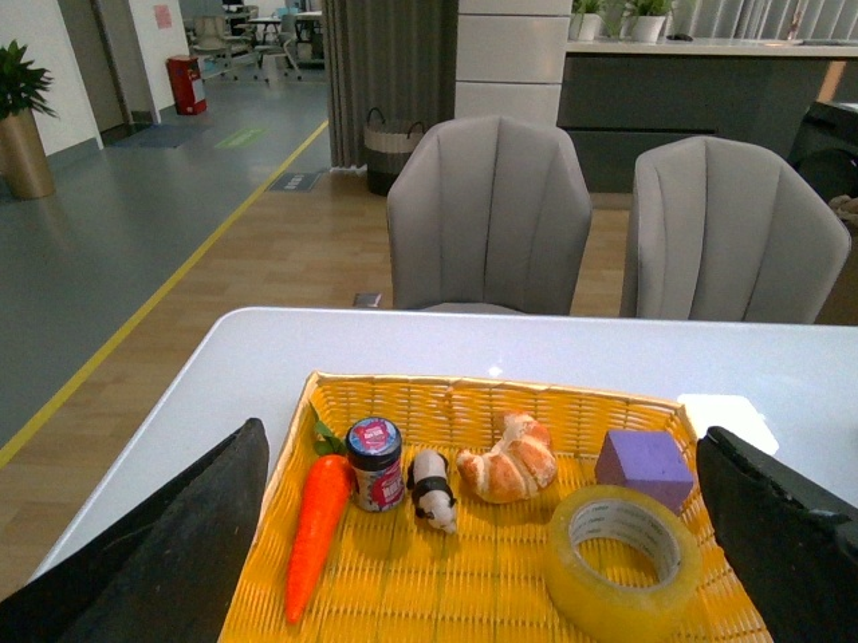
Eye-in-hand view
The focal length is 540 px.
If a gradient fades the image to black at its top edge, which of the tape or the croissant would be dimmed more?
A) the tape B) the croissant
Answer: B
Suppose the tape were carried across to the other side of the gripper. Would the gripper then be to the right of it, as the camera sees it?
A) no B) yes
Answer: B
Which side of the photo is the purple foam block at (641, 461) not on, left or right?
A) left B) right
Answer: A
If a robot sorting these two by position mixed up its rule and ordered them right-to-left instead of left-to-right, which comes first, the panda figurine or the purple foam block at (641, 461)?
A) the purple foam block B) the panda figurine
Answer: A
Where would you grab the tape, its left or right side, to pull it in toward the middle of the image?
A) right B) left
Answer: B
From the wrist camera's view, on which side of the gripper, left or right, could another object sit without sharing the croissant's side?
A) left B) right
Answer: A
